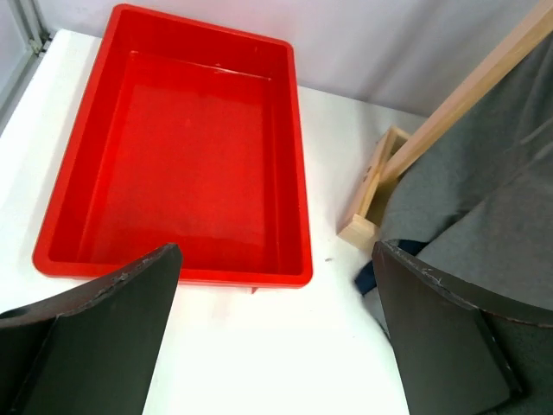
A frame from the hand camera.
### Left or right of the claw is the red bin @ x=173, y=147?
Left.

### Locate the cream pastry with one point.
No cream pastry in view.

